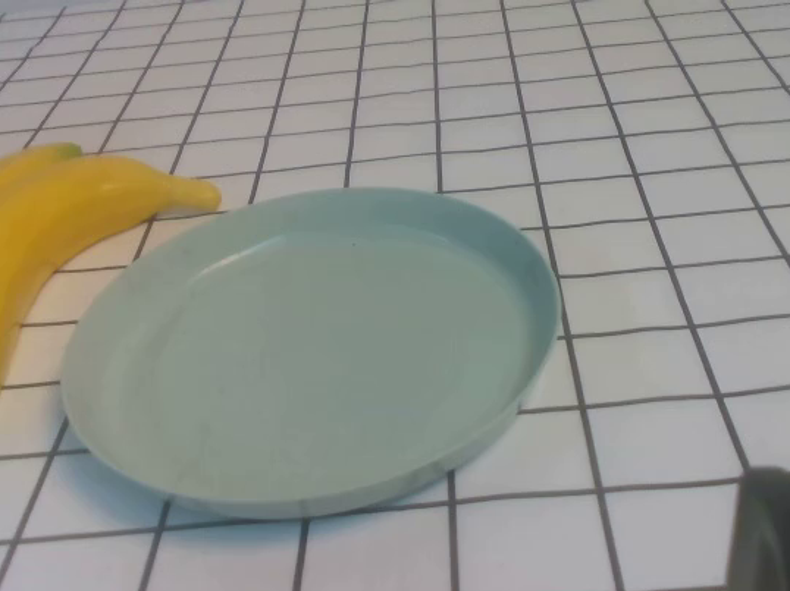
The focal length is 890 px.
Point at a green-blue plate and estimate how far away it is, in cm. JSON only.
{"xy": [307, 343], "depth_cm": 36.2}
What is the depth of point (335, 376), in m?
0.346
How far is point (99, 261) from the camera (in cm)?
42.6
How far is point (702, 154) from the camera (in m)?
0.450
